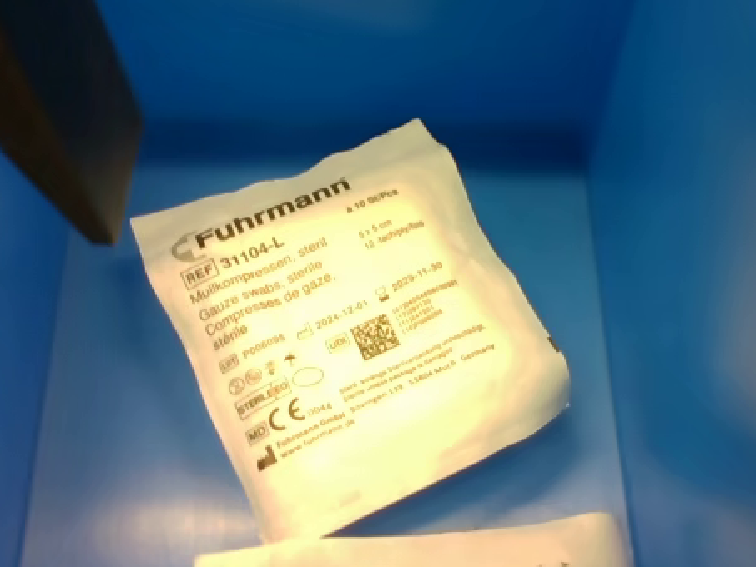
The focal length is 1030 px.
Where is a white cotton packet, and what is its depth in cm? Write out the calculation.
Location: (369, 351)
Endpoints: (294, 177), (429, 483)
Apparent size = √((429 − 294)² + (483 − 177)²) = 334 px
True size ≈ 7.8 cm
Depth = focal length × true size / apparent size = 1030 × 7.8 / 334 = 24.1 cm
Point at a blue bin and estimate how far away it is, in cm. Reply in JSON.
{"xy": [628, 20], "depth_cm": 22.8}
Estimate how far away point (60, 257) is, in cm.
24.6
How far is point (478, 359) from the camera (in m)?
0.222
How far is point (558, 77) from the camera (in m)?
0.253
